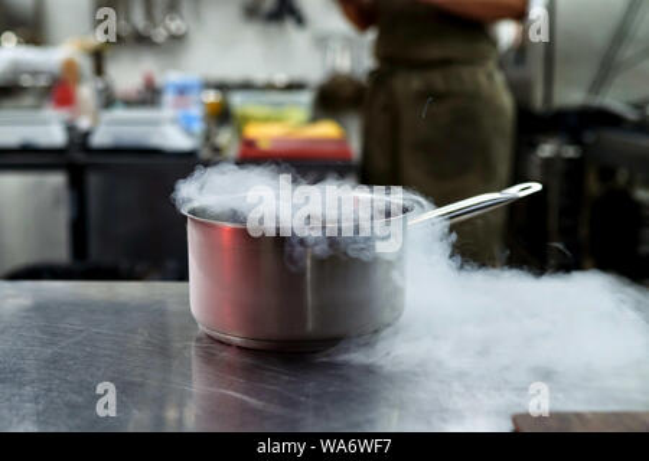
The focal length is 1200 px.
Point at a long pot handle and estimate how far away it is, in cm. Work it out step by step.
Position in the image: (478, 203)
Endpoints: (408, 224), (542, 186)
Apparent size = √((542 - 408)² + (224 - 186)²) = 139 px
True size ≈ 11.8 cm
Distance from the camera = focal length · true size / apparent size = 1200 · 11.8 / 139 = 101.9 cm
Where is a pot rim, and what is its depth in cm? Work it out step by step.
Position in the image: (235, 225)
Endpoints: (186, 216), (426, 208)
Apparent size = √((426 - 186)² + (216 - 208)²) = 240 px
True size ≈ 21.0 cm
Distance from the camera = focal length · true size / apparent size = 1200 · 21.0 / 240 = 105.0 cm
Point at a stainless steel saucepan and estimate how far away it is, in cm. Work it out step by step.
Position in the image: (303, 293)
Endpoints: (191, 304), (540, 189)
Apparent size = √((540 - 191)² + (304 - 189)²) = 367 px
True size ≈ 30.0 cm
Distance from the camera = focal length · true size / apparent size = 1200 · 30.0 / 367 = 98.1 cm
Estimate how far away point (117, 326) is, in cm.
110.0
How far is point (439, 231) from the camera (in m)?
1.082
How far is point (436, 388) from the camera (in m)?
0.953
